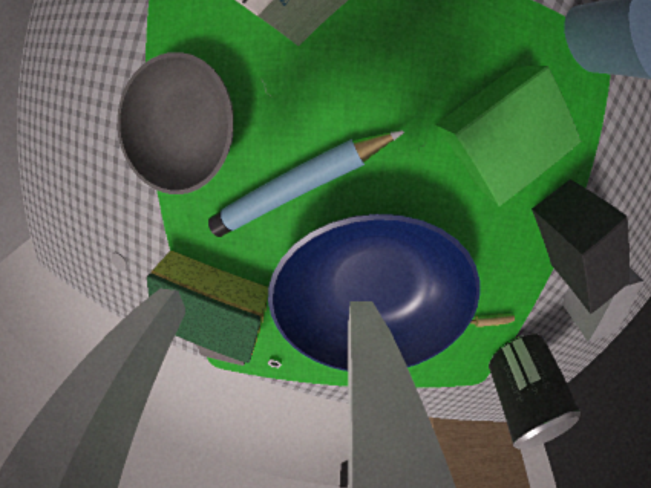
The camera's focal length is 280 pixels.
- the plug at (493, 320) depth estimate: 22.0 cm
- farther of the block at (512, 132) and the marker at (299, 182): the marker
- the bowl at (380, 273) camera range: 20.9 cm
